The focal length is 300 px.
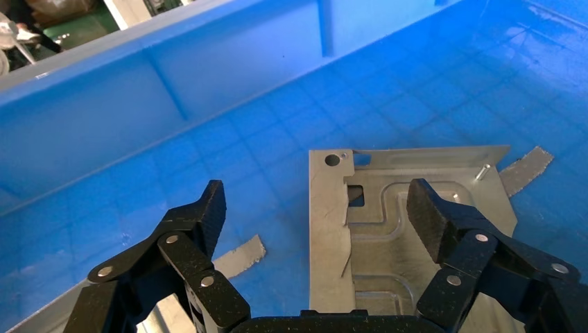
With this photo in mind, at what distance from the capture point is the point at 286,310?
0.213 m

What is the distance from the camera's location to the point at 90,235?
0.275 metres

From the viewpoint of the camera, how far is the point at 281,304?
0.708 ft

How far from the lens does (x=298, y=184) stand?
0.281 metres

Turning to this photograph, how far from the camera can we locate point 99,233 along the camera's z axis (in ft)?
0.904
